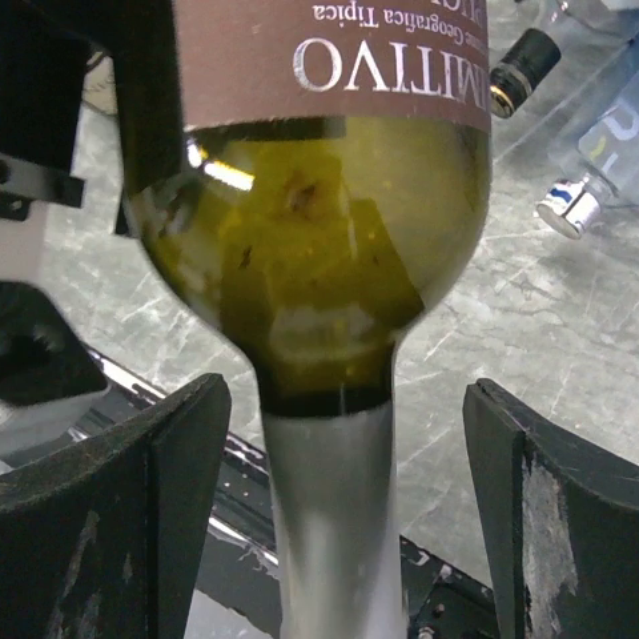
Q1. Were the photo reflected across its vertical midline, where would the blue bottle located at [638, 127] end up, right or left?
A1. Left.

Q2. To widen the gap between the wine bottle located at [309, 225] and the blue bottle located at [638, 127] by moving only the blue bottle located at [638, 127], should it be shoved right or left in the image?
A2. Right.

